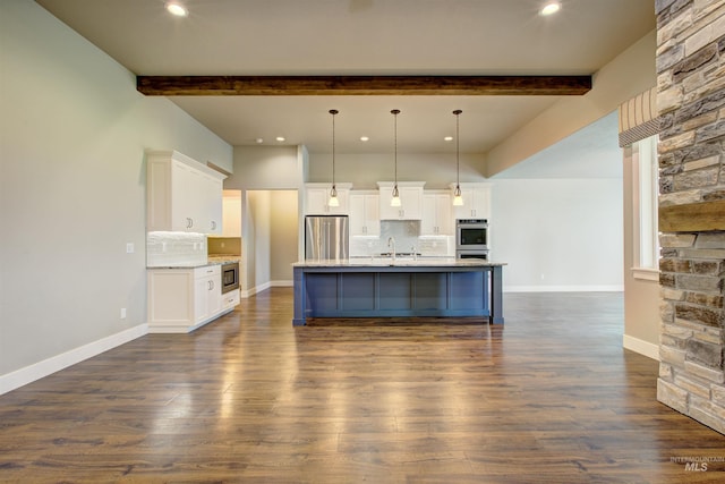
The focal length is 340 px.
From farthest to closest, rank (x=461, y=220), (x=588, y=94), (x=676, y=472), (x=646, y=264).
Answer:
(x=461, y=220) → (x=588, y=94) → (x=646, y=264) → (x=676, y=472)

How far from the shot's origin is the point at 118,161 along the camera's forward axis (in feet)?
12.7

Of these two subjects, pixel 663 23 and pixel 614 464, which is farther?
pixel 663 23

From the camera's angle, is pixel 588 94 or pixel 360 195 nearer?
pixel 588 94

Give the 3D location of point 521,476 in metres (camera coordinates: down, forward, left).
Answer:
(1.15, 1.67, -0.78)

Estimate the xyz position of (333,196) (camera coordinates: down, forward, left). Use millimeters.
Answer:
(-722, 5445, 460)

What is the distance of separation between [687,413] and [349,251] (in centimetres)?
565

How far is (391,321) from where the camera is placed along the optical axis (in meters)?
4.96

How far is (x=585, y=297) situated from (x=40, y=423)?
8214 millimetres

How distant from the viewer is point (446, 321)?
493 cm

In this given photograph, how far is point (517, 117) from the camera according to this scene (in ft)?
18.0

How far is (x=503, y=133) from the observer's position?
634 cm

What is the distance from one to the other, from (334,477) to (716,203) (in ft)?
8.65

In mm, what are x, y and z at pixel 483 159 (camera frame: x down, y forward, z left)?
(-1889, 7809, -2756)

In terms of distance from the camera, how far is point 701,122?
6.93ft

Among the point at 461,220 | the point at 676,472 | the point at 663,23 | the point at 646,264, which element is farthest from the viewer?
the point at 461,220

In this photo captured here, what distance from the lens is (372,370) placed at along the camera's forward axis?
121 inches

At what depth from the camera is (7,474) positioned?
5.62 feet

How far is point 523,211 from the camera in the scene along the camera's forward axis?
8.02 m

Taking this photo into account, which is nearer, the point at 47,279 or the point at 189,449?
the point at 189,449

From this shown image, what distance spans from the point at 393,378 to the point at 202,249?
4.23 m

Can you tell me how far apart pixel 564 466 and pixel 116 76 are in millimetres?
5278

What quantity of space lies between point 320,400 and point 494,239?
259 inches
